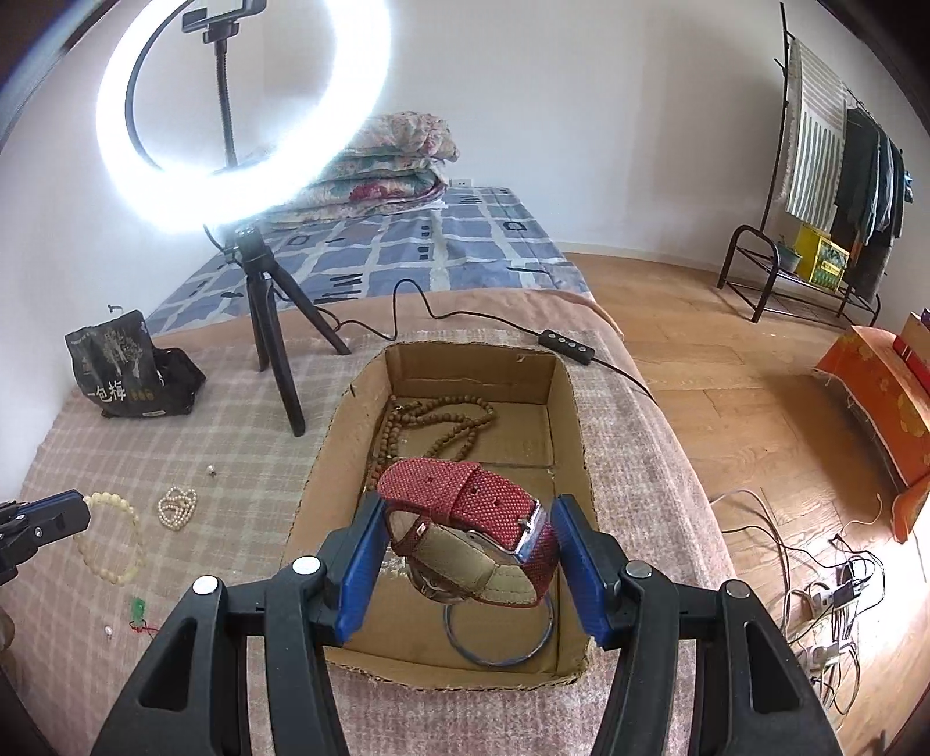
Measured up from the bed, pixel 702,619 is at 16.6 centimetres.
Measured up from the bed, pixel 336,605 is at 16.3 centimetres.
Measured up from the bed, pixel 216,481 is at 0.0 centimetres.
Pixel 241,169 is 24.5 centimetres above the bed.
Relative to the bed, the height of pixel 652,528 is 0.0 centimetres.
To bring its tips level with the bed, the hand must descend 12.7 centimetres.
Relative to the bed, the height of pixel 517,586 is 13.9 centimetres.
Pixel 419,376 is 2.8 centimetres above the bed.
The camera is 24.2 centimetres above the bed.
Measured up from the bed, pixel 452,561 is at 14.2 centimetres.
